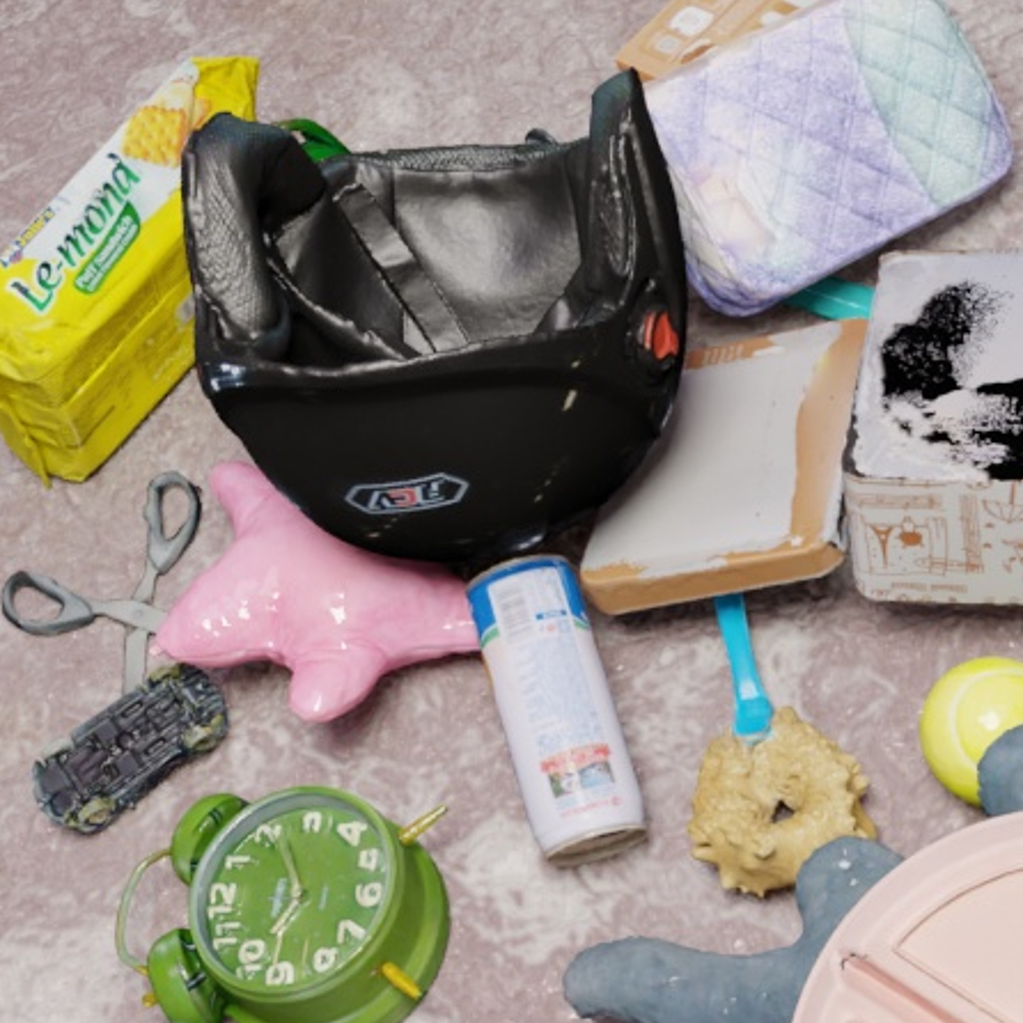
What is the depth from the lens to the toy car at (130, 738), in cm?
106.4
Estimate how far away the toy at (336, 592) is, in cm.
106.9
